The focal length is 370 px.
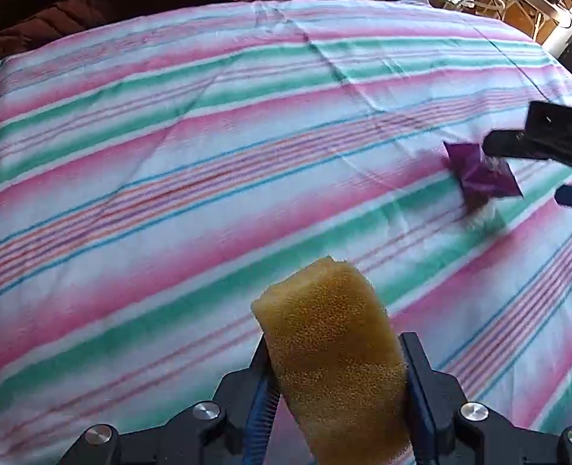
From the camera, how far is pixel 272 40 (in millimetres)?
313

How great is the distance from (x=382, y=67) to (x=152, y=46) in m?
0.218

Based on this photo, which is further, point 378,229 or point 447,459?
point 378,229

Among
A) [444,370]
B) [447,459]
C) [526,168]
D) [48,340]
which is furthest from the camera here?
[526,168]

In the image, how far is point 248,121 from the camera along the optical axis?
25.1 centimetres

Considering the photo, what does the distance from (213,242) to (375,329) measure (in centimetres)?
12.1

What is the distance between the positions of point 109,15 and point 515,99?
0.503 metres

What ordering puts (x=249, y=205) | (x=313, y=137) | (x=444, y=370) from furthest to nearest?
(x=313, y=137), (x=249, y=205), (x=444, y=370)

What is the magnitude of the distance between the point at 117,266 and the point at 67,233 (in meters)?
0.040

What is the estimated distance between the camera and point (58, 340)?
153 millimetres

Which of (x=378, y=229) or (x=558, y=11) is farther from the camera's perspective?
(x=558, y=11)

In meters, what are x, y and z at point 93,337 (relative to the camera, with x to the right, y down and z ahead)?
(-0.096, 0.050, 0.158)

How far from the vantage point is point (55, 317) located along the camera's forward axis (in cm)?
15.8

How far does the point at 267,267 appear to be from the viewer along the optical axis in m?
0.196

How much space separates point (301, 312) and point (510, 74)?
487 mm

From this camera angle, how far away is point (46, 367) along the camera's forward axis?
0.475 feet

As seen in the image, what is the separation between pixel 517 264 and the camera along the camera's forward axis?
0.228m

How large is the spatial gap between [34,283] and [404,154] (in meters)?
0.264

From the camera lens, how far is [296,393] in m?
0.092

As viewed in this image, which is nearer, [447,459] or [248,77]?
[447,459]

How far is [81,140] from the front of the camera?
0.217m

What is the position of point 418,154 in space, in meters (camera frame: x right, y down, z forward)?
(0.102, -0.062, 0.269)

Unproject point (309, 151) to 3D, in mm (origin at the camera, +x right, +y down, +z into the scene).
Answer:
(15, -56, 248)
